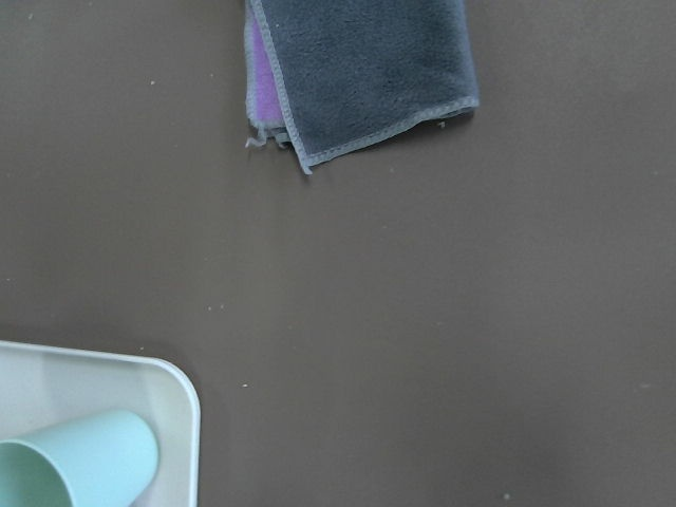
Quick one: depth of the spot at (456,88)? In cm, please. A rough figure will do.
25cm
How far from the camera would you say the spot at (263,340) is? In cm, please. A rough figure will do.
30cm
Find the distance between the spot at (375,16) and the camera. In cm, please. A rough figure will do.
27cm
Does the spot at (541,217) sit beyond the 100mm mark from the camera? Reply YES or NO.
YES
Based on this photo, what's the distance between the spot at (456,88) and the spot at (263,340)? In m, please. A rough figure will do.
0.18m
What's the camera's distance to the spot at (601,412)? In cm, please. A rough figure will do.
26cm
